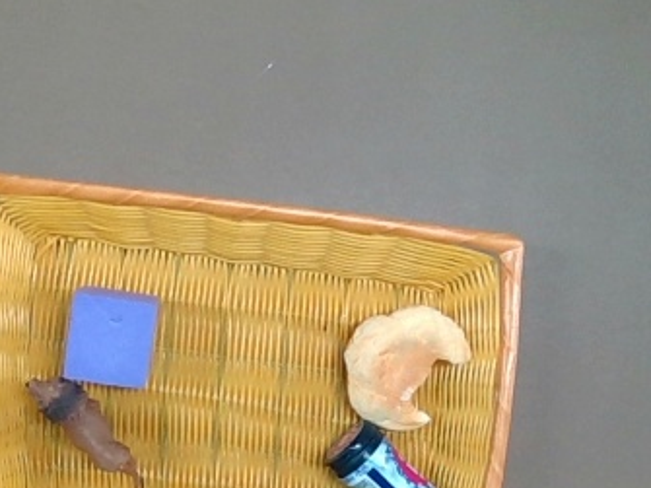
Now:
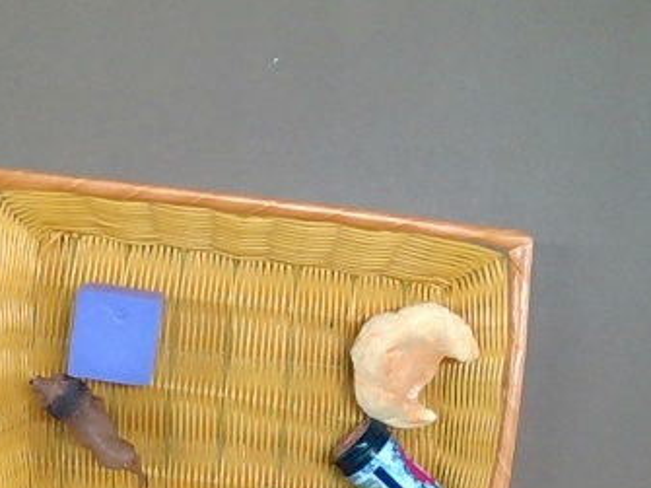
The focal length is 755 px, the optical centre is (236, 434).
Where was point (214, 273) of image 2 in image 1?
[209, 276]
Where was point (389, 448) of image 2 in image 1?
[383, 449]
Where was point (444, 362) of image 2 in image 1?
[436, 364]
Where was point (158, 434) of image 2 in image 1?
[153, 436]
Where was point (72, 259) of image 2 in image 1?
[68, 263]
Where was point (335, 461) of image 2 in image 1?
[329, 463]
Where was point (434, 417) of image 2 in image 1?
[427, 419]
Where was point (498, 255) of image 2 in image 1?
[489, 259]
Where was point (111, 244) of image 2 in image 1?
[106, 248]
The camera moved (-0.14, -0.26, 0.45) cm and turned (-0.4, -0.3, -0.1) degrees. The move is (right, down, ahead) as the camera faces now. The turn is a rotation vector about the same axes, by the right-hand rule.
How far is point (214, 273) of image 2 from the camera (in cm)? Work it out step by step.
Match in image 1: (209, 276)
Lens distortion: small
Without the rotation = (209, 276) rotated by (0.4, 0.3, 0.1) degrees = (213, 270)
Parallax in y = 270 - 273 = -3 px, too small to triangulate
Estimated depth: about 57.3 cm
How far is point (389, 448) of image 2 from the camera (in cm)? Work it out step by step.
Match in image 1: (383, 449)
Lens distortion: small
Without the rotation = (383, 449) rotated by (0.4, 0.3, 0.1) degrees = (387, 444)
Parallax in y = 444 - 448 = -4 px, too small to triangulate
Estimated depth: about 55.5 cm
